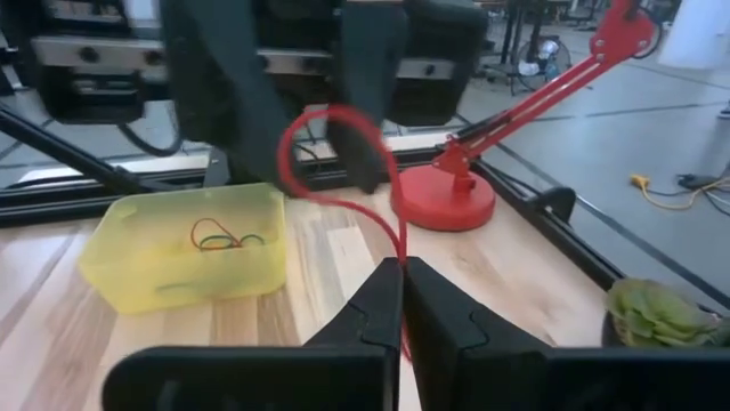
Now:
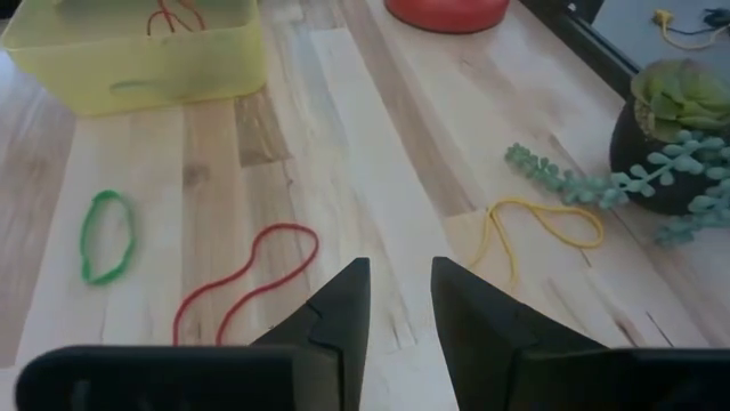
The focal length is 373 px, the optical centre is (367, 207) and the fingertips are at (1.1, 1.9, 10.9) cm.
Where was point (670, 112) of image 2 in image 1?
[644, 328]
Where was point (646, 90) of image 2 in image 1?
[619, 305]
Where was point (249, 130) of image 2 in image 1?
[268, 328]
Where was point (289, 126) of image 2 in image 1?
[303, 320]
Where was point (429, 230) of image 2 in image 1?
out of view
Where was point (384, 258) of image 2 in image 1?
out of view
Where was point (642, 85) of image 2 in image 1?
[614, 300]
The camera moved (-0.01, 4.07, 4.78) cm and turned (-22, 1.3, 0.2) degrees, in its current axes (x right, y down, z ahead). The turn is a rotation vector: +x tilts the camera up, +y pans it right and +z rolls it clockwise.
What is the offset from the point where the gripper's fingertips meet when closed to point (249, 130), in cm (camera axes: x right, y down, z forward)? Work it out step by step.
In image 1: (268, 328)
Lens distortion: small
With the camera's turn undone = (268, 328) rotated by (22, -1.3, -0.2) degrees = (264, 181)
Disparity in y = 181 − 130 = 51 px
Pixels from centre = 181 − 207 = -26 px
Depth = (focal length × move down − pixels from centre × move ahead) / disparity = (373 × 4.07 − (-26) × 4.78) / 51 = (1518.11 − (-124.28)) / 51 = 1642.39 / 51 = 32.2 cm
Right of the camera = (x − centre x) × depth / focal length = (249 − 367) × 32.2 / 373 = -10.2 cm
Down from the camera = (y − centre y) × depth / focal length = (130 − 207) × 32.2 / 373 = -6.6 cm
From the fingertips = (right, down, depth) − fingertips = (-10.2, -6.6, 32.2) − (1.1, 1.9, 10.9) = (-11.3, -8.5, 21.3) cm
Would closing now pinch that exact spot? no
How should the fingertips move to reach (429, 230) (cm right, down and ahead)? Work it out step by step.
In image 1: out of view, so can't triangulate
Estimated depth ≈ 26.1 cm
Right of the camera = (x − centre x) × depth / focal length = (429 − 367) × 26.1 / 373 = 4.3 cm
Down from the camera = (y − centre y) × depth / focal length = (230 − 207) × 26.1 / 373 = 1.6 cm
From the fingertips = (right, down, depth) − fingertips = (4.3, 1.6, 26.1) − (1.1, 1.9, 10.9) = (3.2, -0.3, 15.2) cm
Would closing now pinch that exact spot? no
